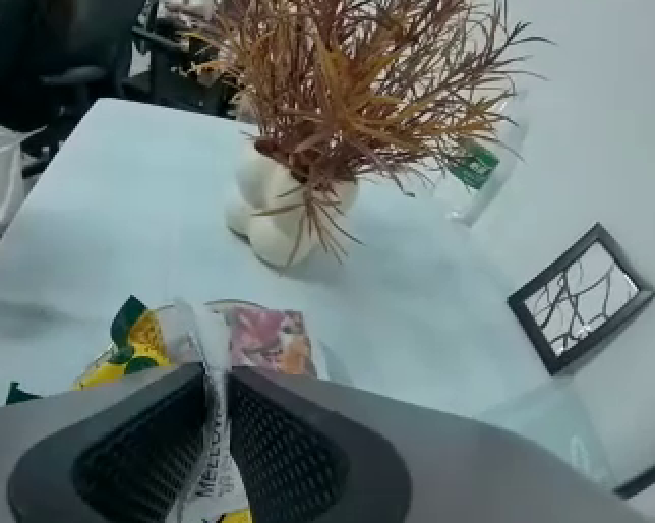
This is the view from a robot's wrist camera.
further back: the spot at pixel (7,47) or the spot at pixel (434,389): the spot at pixel (7,47)
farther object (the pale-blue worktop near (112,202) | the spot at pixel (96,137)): the spot at pixel (96,137)
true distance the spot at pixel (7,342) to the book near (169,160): not in this picture
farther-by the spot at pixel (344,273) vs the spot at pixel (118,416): 24 cm
